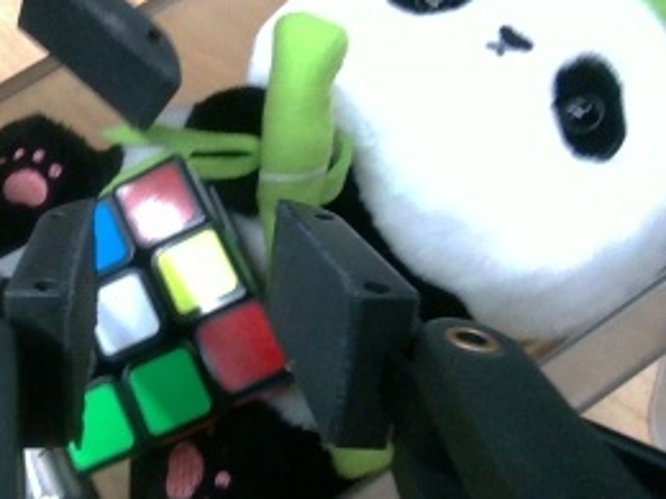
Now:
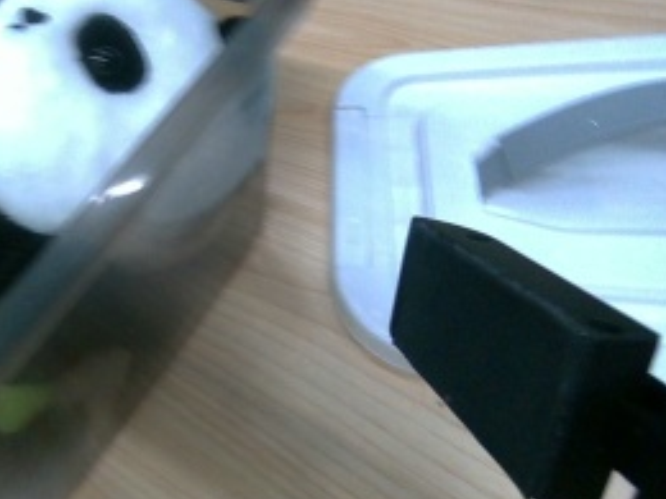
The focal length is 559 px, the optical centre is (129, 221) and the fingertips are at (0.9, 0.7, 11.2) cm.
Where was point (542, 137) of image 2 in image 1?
out of view
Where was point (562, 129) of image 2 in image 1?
out of view
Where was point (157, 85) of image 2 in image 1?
[633, 160]
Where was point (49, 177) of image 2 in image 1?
[477, 230]
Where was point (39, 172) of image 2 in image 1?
[466, 223]
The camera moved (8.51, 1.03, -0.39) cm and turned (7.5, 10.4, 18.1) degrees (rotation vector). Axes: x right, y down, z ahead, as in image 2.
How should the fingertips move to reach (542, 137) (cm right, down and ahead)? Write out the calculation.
In image 1: out of view, so can't triangulate
Estimated depth ≈ 21.6 cm
Right of the camera ≈ 16.1 cm
Down from the camera ≈ -3.3 cm
From the fingertips = (right, down, depth) - fingertips = (16.1, -3.3, 21.6) - (0.9, 0.7, 11.2) = (15.2, -4.0, 10.4) cm
Between the fingers? no
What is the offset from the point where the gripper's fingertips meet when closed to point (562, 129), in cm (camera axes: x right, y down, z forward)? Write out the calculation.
In image 1: out of view, so can't triangulate
Estimated depth ≈ 21.2 cm
Right of the camera ≈ 16.6 cm
Down from the camera ≈ -3.6 cm
From the fingertips = (right, down, depth) - fingertips = (16.6, -3.6, 21.2) - (0.9, 0.7, 11.2) = (15.7, -4.3, 10.0) cm
Between the fingers? no
